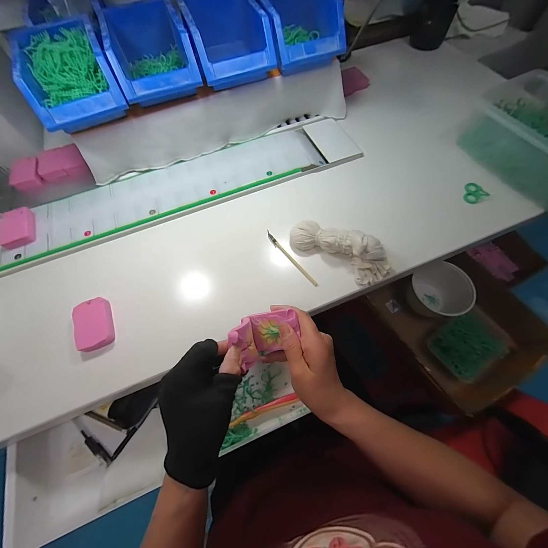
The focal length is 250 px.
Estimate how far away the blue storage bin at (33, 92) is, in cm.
39.9
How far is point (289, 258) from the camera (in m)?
0.403
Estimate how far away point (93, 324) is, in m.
0.350
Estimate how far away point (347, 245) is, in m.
0.361
